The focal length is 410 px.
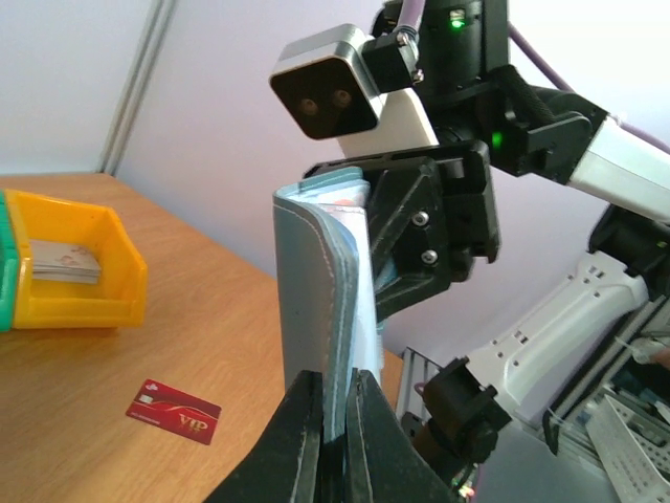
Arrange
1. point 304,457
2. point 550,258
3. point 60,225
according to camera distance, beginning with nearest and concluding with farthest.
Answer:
point 304,457, point 60,225, point 550,258

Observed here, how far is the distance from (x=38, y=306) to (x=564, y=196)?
2.417 feet

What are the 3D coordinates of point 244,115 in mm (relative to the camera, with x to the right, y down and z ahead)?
(-165, -250, 771)

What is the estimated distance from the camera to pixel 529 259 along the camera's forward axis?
708mm

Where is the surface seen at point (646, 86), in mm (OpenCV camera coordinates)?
(466, -240, 601)

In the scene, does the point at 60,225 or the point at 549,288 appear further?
the point at 549,288

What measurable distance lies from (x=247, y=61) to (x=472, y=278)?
571 mm

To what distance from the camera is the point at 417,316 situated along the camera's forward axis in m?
0.779

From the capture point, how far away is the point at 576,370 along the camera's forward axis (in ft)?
2.373

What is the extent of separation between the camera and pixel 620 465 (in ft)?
2.293

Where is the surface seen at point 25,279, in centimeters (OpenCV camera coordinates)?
(-28.3, 2.8, 37.5)

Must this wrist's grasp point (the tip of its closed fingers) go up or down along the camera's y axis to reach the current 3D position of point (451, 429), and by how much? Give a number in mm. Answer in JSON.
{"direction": "down", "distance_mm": 159}

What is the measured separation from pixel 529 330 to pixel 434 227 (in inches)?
12.68

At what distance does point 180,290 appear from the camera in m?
0.600

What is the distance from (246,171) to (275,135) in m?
0.090

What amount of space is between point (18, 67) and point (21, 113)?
0.239 ft

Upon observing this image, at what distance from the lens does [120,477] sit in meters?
0.329

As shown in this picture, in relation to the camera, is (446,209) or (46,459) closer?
(446,209)

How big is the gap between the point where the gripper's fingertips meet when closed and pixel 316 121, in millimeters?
137

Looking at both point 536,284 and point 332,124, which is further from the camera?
point 536,284

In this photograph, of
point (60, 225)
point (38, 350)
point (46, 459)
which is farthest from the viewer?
point (60, 225)

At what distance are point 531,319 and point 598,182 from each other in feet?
0.624

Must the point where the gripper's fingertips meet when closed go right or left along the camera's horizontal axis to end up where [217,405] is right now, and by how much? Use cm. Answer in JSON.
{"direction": "left", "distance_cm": 12.6}

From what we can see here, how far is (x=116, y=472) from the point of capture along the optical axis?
0.331 m

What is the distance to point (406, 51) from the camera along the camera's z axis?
0.169 m

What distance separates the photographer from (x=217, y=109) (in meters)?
0.783

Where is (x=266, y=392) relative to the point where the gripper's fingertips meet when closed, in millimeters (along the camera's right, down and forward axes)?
(-80, 142, 405)
